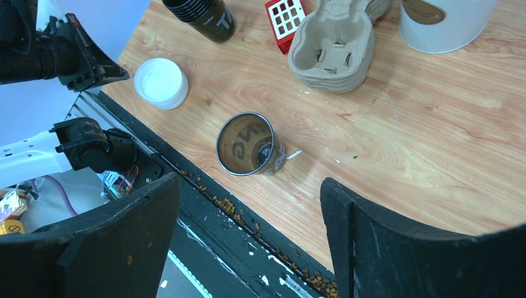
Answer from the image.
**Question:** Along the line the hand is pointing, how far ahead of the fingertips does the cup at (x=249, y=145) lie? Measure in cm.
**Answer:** 19 cm

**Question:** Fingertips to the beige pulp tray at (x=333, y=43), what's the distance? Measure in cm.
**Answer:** 32 cm

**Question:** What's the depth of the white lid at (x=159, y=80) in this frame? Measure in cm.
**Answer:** 52 cm

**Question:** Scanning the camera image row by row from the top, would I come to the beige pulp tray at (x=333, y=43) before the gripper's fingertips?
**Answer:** yes

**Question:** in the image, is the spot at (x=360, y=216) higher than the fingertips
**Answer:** no

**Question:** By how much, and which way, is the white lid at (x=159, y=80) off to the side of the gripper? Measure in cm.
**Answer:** 19 cm to the left

